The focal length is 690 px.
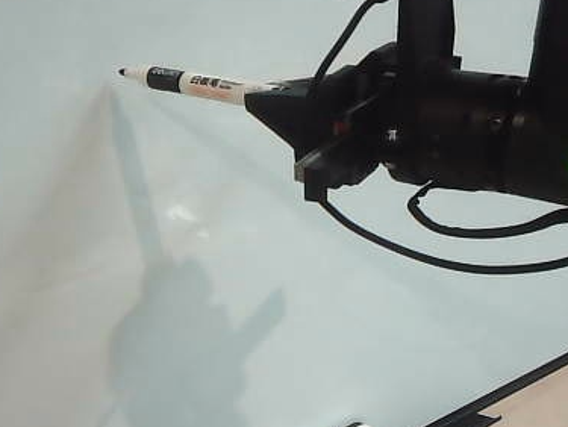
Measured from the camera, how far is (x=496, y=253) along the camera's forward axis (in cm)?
73.3

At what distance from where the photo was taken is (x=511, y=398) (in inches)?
74.21

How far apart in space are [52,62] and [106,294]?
17.3 centimetres

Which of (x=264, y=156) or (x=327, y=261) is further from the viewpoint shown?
(x=327, y=261)

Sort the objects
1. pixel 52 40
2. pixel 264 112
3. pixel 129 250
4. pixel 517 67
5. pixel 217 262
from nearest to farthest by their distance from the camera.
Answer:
pixel 264 112 < pixel 52 40 < pixel 129 250 < pixel 217 262 < pixel 517 67

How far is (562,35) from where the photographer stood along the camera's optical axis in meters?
0.299

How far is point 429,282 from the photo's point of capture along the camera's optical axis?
2.270ft

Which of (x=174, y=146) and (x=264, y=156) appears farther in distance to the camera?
(x=264, y=156)

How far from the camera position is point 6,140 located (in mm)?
460

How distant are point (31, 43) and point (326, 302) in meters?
0.332

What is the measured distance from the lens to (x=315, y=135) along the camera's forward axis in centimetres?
35.8

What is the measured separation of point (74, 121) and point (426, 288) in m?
0.384

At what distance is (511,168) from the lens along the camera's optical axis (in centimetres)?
32.3

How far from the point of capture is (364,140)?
0.344 m

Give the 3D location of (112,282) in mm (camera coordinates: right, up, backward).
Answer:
(-130, -53, -517)

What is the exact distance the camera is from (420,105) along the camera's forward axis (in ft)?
1.110

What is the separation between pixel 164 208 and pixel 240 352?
5.88 inches

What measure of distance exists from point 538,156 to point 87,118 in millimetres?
308

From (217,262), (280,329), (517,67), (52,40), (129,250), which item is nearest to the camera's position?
(52,40)

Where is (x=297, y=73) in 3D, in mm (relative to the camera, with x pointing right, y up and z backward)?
(11, 114, -567)

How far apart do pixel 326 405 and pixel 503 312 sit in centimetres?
23.9

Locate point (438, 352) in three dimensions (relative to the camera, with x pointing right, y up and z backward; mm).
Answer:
(161, -145, -719)

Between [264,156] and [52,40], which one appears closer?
[52,40]
